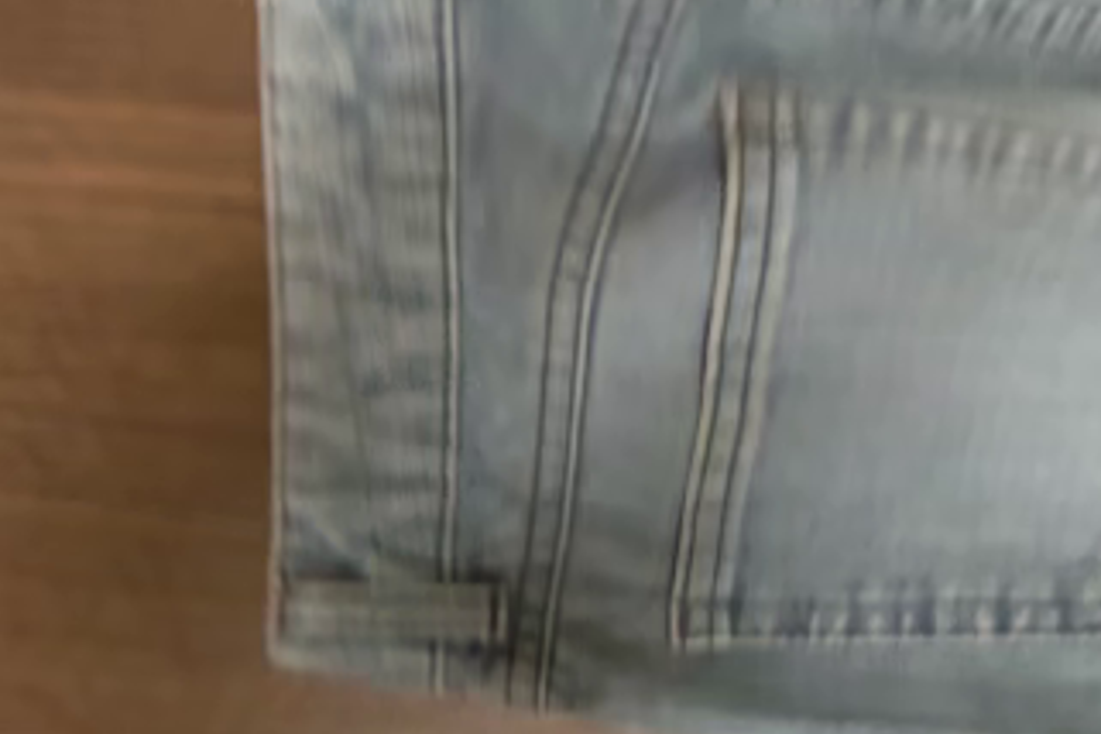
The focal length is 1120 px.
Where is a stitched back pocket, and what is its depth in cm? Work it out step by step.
Position in the image: (986, 379)
Opposite edges: (951, 637), (1005, 118)
Apparent size = sqrt((1005 - 951)^2 + (637 - 118)^2) = 522 px
Real size ≈ 12.8 cm
Distance from the camera = focal length * real size / apparent size = 1120 * 12.8 / 522 = 27.5 cm
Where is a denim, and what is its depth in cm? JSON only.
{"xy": [1037, 272], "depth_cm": 26.2}
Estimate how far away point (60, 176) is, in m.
0.248
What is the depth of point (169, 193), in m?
0.250
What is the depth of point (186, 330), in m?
0.259
